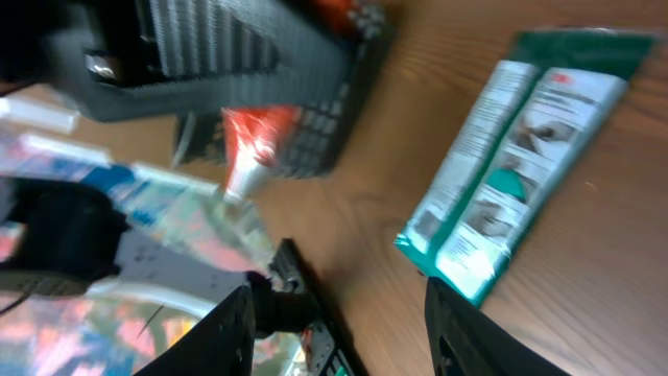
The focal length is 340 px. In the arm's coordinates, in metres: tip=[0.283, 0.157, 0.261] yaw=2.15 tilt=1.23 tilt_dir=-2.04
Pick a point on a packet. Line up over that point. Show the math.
Packet: pixel (555, 88)
Going straight down, the gripper lands at: (656, 356)
Gap right in the picture ≈ 0.015 m, after correcting for the viewing angle (in raw pixels, the point is left of the landing spot)
Gap up in the picture ≈ 0.231 m
Picture right, in the arm's axes = (cos(yaw), sin(yaw)) = (cos(2.15), sin(2.15)) = (-0.547, 0.837)
Picture up, in the arm's axes = (-sin(yaw), cos(yaw)) = (-0.837, -0.547)
Move = gap right × picture right + gap up × picture up = 0.015 × (-0.547, 0.837) + 0.231 × (-0.837, -0.547) = (-0.202, -0.114) m
Goal = tip + move = (0.283, 0.157) + (-0.202, -0.114) = (0.081, 0.043) m
Length of the move = √((-0.202)² + (-0.114)²) = 0.232 m
Lined up already (within 0.02 m)? 0.232 ≥ 0.02, so no
